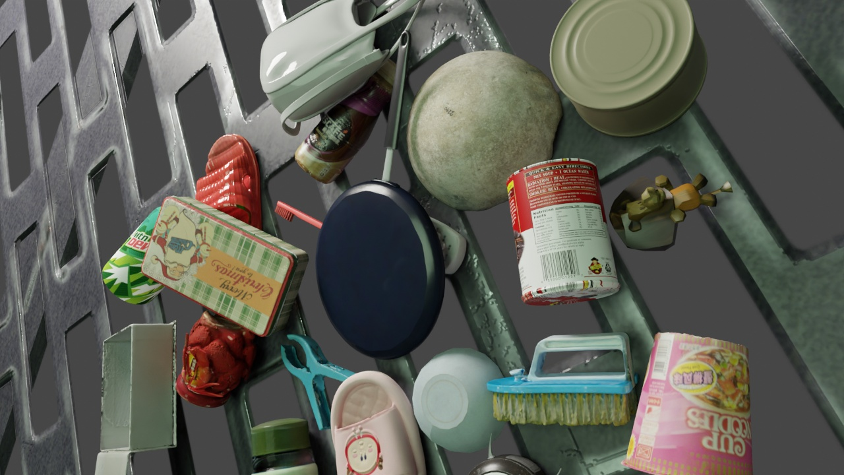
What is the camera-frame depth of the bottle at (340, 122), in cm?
73.4
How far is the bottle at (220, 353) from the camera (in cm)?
76.5
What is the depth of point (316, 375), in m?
0.711
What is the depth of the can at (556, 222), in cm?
55.8
